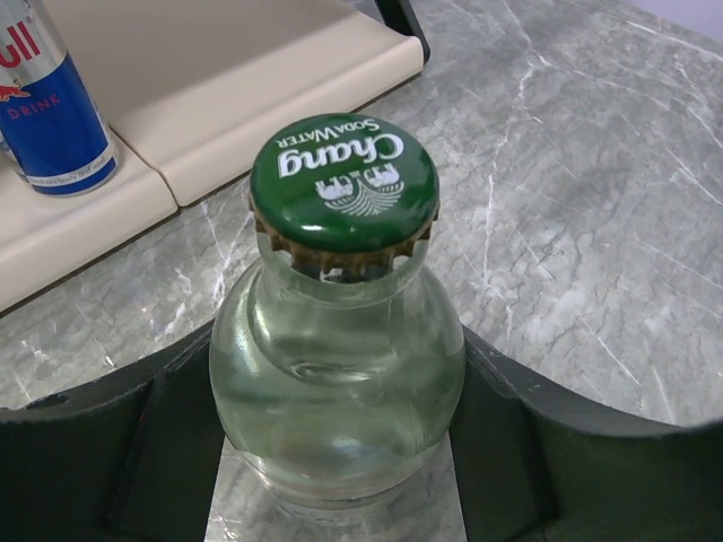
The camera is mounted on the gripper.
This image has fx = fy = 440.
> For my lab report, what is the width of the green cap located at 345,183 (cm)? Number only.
2.7
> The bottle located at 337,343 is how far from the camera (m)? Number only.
0.085
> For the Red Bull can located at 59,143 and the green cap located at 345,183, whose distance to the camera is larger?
Red Bull can
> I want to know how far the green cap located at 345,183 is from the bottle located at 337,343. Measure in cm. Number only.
3.5
